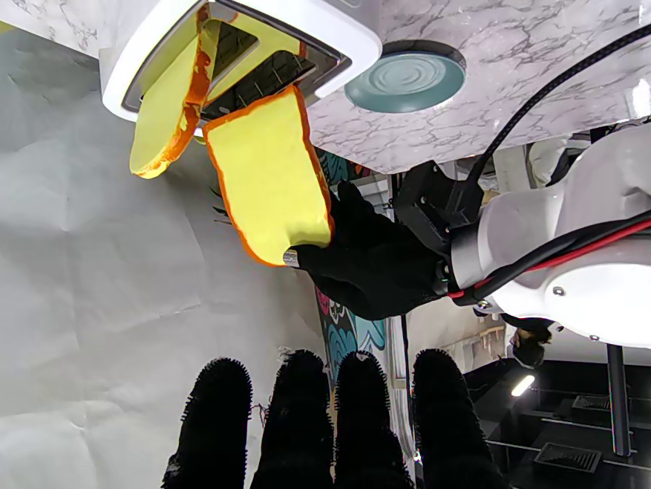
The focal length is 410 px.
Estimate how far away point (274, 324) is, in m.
1.02
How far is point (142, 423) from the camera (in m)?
0.72
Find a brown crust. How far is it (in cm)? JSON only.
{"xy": [224, 120], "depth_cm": 32.5}
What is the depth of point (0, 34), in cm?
71.0
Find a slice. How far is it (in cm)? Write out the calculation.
Pixel: (274, 188)
Opposite edges: (249, 106), (293, 245)
Size in the image = sqrt((293 - 249)**2 + (245 - 106)**2) = 146 px
Physical size ~ 11.4 cm
Depth = focal length * physical size / size in the image = 410 * 11.4 / 146 = 32.0 cm
